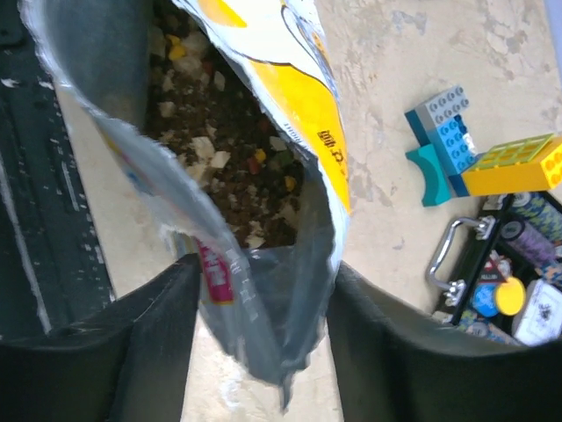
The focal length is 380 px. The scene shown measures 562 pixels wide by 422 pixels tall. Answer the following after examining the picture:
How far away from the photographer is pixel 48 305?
13.37 inches

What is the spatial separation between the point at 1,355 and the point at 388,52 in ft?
1.767

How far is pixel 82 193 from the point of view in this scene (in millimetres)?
359

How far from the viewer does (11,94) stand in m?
0.338

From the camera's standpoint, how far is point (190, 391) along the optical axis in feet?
0.216

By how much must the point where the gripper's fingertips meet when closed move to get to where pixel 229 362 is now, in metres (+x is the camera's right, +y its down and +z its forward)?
(-0.046, 0.133, 0.253)

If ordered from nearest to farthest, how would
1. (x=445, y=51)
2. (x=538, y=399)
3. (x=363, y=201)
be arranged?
(x=538, y=399) < (x=363, y=201) < (x=445, y=51)

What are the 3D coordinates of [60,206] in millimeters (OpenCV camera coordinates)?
(-209, -5, 350)

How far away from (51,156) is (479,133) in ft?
1.763

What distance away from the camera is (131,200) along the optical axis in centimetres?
37.6

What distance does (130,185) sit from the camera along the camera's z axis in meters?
0.376

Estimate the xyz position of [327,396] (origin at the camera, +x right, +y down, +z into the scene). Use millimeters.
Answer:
(8, 32, 65)

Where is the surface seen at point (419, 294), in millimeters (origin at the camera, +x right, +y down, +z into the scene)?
(178, 108, 497)

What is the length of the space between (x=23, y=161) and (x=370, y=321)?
368mm

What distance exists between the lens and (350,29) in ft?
1.568

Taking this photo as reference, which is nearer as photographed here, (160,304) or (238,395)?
(160,304)

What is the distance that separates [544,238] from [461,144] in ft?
0.592

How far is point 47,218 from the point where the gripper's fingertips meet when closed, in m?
0.288

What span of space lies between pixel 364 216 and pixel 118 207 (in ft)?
0.927

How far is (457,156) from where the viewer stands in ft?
1.572

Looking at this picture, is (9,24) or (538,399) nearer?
(538,399)

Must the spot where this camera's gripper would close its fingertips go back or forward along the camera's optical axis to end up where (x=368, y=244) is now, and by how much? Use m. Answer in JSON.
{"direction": "forward", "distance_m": 0.326}

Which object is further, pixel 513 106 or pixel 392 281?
pixel 513 106

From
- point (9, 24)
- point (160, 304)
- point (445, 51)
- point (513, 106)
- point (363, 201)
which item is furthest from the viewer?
point (513, 106)

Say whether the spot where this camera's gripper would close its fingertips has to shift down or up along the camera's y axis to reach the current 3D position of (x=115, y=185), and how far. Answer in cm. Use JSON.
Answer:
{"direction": "up", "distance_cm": 5.3}

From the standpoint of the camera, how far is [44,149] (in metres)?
0.347
